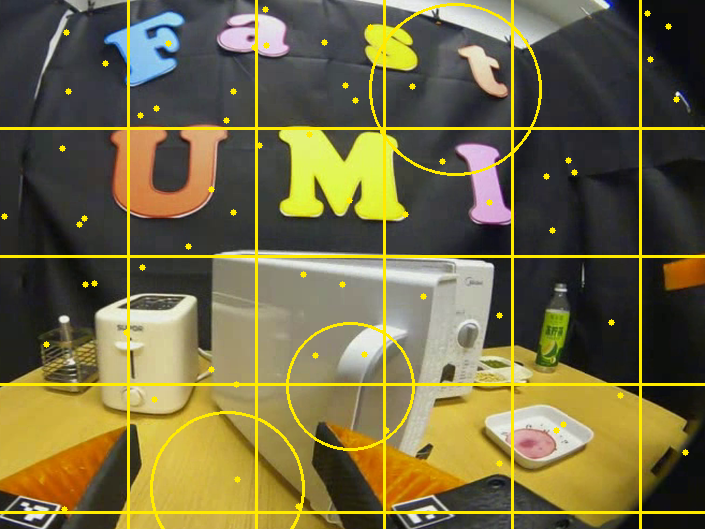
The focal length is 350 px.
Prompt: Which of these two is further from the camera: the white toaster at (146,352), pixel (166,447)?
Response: the white toaster at (146,352)

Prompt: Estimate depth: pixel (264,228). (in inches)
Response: 30.8 inches

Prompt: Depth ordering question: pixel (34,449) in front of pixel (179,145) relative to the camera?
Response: yes

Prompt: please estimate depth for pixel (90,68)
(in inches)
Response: 23.6 inches

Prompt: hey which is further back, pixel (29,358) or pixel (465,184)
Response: pixel (465,184)

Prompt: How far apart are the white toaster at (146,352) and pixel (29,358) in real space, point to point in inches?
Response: 22.3 inches

